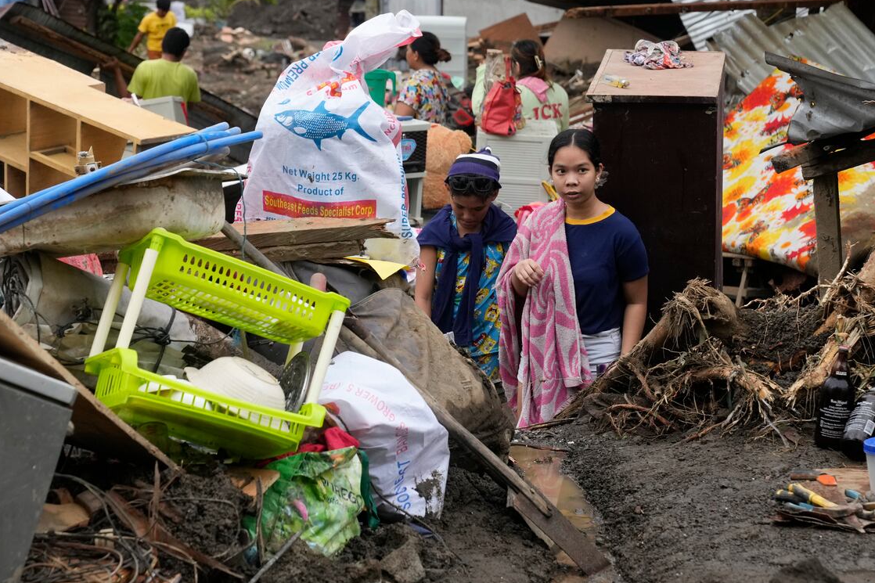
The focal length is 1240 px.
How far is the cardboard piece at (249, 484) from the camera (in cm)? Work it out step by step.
Opposite edges: (225, 473), (279, 473)
Actual size: about 17.5 cm
Size in the image = 279 - 225 = 54 px
Distance from the camera = focal length * actual size / size in the image = 1240 * 17.5 / 54 = 401.9 cm
